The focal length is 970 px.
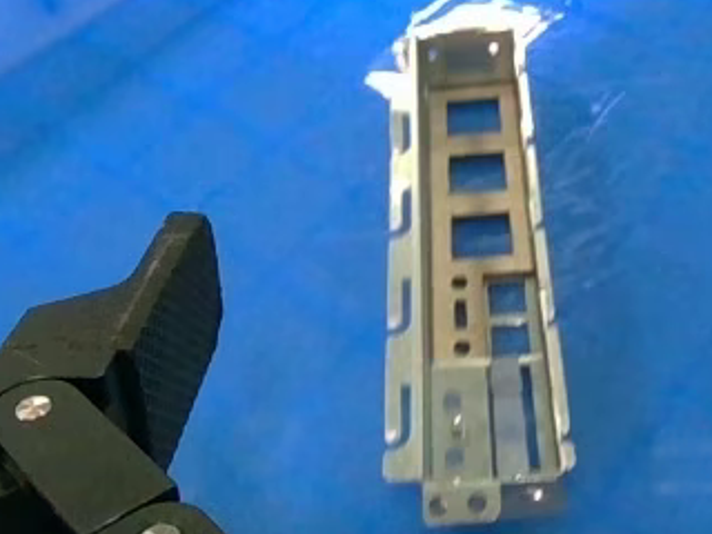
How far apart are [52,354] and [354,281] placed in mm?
124

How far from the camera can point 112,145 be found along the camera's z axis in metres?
0.28

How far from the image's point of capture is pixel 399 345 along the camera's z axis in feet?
0.70

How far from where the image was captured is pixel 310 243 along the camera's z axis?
0.25 metres

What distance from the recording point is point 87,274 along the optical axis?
0.840ft

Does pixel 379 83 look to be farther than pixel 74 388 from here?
Yes

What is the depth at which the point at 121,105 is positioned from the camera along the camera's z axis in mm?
295

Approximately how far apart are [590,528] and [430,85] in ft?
0.41

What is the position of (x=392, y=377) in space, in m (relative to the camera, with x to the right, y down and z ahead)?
(0.008, 0.023, 0.210)

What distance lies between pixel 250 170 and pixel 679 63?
126 mm

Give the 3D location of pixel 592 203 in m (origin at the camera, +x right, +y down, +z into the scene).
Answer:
(0.061, -0.016, 0.243)

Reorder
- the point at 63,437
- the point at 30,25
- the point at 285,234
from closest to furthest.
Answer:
the point at 63,437, the point at 285,234, the point at 30,25

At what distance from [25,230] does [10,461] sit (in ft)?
0.57

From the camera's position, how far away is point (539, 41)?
0.933 feet

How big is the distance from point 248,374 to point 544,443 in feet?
0.24

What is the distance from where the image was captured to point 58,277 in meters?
0.26

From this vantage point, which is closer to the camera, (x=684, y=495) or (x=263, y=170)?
(x=684, y=495)

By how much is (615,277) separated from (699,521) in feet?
0.20

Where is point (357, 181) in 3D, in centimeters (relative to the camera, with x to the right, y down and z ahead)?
(0.1, -2.3, 26.1)

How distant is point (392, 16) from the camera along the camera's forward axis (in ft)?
0.99

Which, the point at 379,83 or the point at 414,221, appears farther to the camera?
the point at 379,83

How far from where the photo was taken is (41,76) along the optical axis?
30.9 cm

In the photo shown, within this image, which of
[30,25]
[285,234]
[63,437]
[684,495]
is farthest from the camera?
[30,25]
